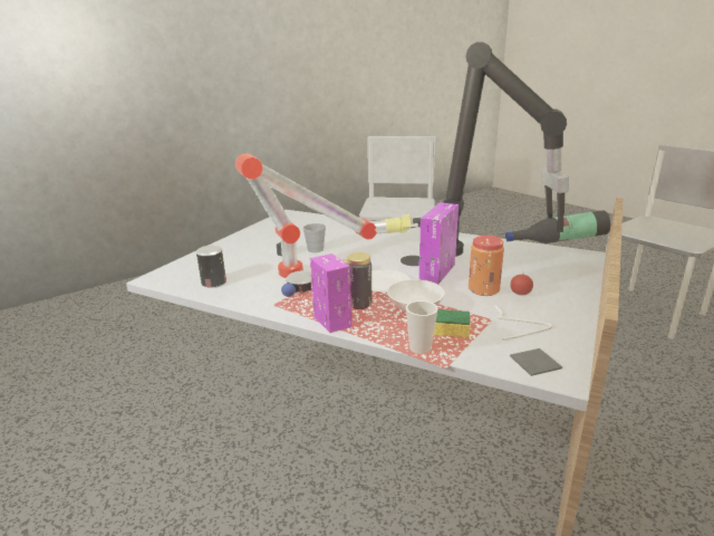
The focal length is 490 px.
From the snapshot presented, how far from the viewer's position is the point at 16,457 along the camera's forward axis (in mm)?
1777

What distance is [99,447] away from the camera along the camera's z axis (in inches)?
71.42

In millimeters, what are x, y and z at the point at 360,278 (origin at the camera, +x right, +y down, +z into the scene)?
(10, 27, 1250)

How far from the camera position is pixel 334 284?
3.737ft

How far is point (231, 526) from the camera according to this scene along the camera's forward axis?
1493 millimetres

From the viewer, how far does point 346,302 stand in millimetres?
1174

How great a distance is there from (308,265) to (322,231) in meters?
0.142

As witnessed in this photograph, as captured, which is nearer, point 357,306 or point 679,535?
point 357,306

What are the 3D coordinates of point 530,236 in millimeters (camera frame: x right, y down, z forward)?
(537, -98, 1510)

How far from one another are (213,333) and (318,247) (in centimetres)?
115.6

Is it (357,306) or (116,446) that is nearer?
(357,306)

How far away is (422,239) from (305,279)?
35.2 centimetres

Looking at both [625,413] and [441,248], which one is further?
[625,413]

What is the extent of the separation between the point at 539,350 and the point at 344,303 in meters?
0.456

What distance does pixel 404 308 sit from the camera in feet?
4.044

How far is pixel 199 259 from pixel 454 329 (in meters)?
0.749

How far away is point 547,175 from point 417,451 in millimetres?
1043

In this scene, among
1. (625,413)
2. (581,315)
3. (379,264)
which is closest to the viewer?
(581,315)

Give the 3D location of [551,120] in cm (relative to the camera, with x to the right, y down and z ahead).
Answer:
(54.5, -41.4, 136.7)

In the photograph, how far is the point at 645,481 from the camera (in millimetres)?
1613

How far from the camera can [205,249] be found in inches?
55.89

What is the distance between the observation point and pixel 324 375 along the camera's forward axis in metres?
2.191

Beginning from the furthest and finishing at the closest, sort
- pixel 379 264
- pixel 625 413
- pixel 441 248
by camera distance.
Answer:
pixel 625 413 → pixel 379 264 → pixel 441 248
